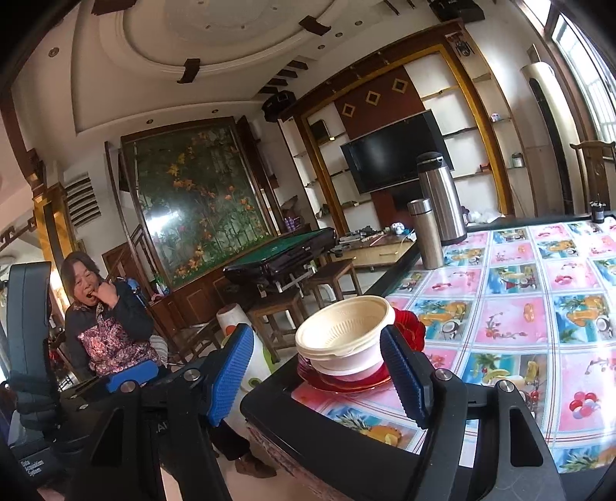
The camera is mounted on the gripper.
**Question:** How far is the spot at (323, 468) from where the picture was taken (m)?
**Answer:** The depth is 0.18 metres.

**Question:** How far is the spot at (485, 288) from where the picture was taken (m)?
**Answer:** The depth is 0.39 metres.

**Question:** How far is the spot at (187, 119) from where the picture was taken (m)?
**Answer:** The depth is 2.50 metres.

**Question:** How far is the spot at (395, 347) from where the picture was taken (m)?
**Answer:** The depth is 0.09 metres.

**Question:** How far is the spot at (405, 108) from where the picture was taken (m)?
**Answer:** The depth is 2.03 metres.

**Question:** How far is the spot at (409, 106) from where the picture was taken (m)?
**Answer:** The depth is 1.99 metres.

**Question:** How far does the spot at (203, 139) lie from the point of view of this shot (m)?
**Answer:** 2.82 metres or so.

